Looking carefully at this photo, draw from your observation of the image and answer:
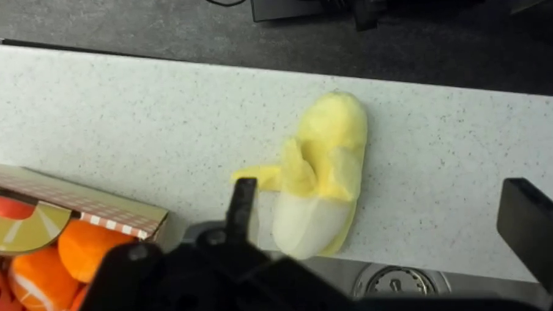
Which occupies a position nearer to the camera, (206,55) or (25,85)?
(25,85)

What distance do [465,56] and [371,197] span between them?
1000 millimetres

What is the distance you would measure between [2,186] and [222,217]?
0.165 meters

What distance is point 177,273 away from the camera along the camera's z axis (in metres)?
0.113

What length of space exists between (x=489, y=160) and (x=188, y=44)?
3.816 ft

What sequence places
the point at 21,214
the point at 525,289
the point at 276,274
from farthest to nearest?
the point at 525,289
the point at 21,214
the point at 276,274

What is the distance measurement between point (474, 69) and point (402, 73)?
7.57 inches

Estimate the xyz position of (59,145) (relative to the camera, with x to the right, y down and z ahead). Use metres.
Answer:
(-0.189, -0.009, 0.398)

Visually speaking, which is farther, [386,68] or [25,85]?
[386,68]

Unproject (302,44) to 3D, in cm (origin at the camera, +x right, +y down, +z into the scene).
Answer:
(7.7, -32.5, 130.1)

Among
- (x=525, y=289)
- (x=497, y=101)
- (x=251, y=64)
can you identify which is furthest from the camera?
(x=251, y=64)

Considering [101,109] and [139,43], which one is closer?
[101,109]

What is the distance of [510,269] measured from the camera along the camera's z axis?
0.359 metres

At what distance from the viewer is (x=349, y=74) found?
50.52 inches

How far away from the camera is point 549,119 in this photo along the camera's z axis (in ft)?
1.099

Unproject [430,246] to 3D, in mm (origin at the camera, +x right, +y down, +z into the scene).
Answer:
(125, 74, 365)

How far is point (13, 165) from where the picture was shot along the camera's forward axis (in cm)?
40.6

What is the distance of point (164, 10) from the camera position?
1.365m

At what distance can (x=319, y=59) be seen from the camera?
1.298m

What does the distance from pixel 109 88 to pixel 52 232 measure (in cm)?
14.9

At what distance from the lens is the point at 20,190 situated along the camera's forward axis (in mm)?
296

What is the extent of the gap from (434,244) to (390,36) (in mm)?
984

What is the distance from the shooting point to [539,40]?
1166 millimetres
